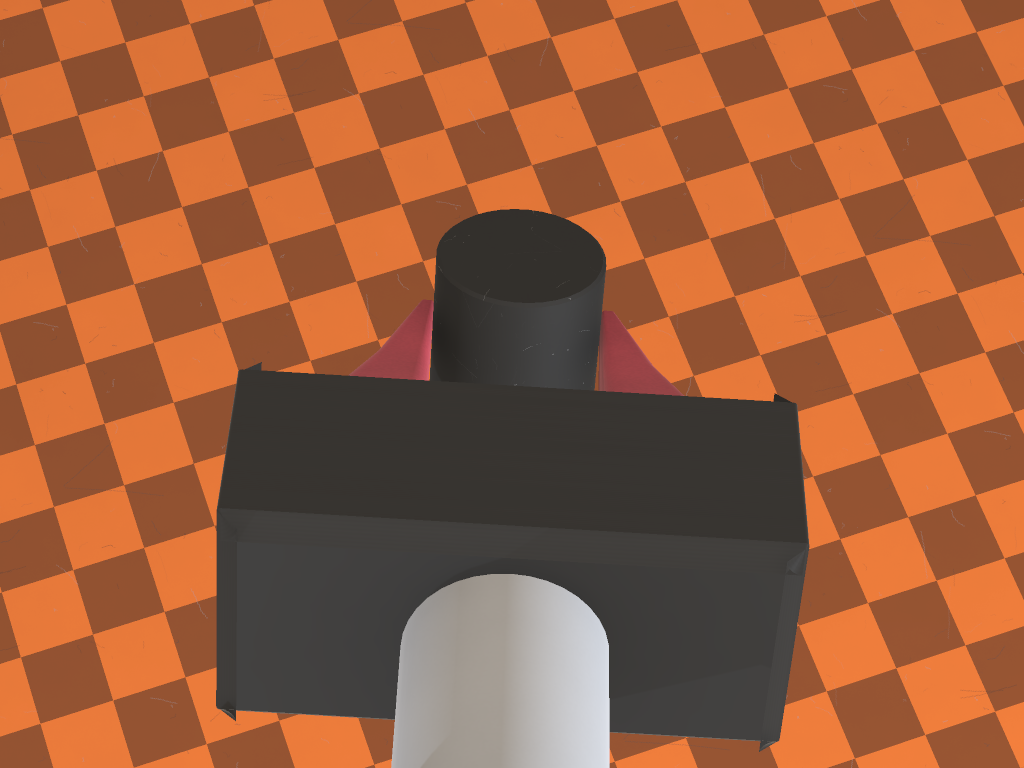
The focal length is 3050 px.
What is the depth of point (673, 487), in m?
0.663
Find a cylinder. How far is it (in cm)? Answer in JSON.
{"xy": [517, 302], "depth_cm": 73.1}
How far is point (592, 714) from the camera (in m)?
0.628
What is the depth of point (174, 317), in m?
1.849
